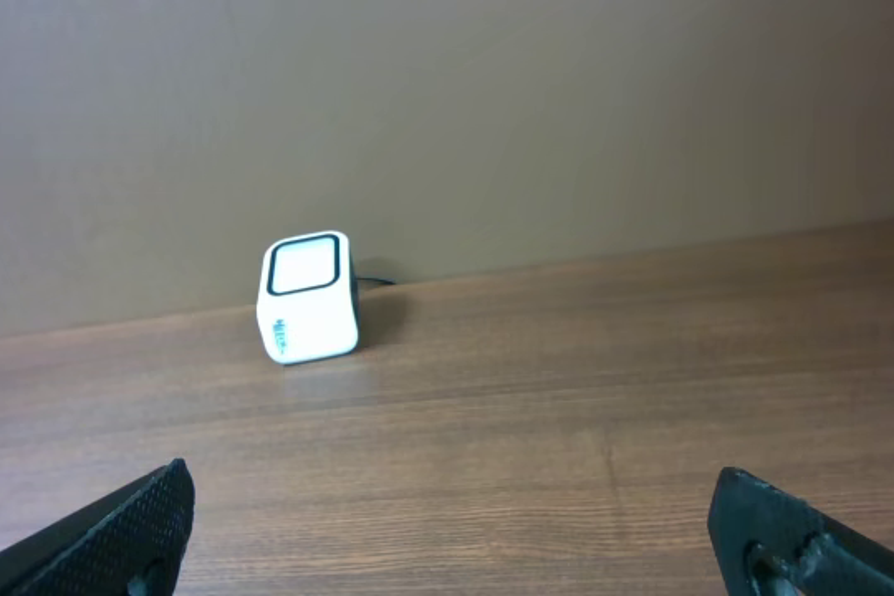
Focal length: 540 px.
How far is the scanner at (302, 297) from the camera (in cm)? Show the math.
Physical size: about 9.4 cm
Opposite edges: (257, 300), (357, 295)
Apparent size = sqrt((357 - 257)^2 + (300 - 295)^2) = 100 px
Distance from the camera = focal length * physical size / apparent size = 540 * 9.4 / 100 = 50.8 cm
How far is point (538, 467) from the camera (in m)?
0.347
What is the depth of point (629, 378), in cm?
41.6
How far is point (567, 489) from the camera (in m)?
0.327
